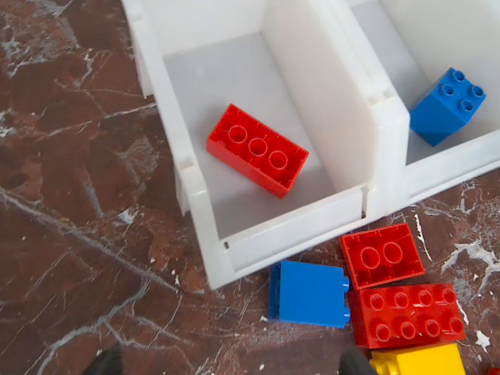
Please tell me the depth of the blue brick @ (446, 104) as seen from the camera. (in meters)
0.263 m.
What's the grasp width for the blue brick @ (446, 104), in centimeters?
My estimate is 3.3 cm.
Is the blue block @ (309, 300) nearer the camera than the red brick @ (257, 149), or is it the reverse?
The blue block is closest.
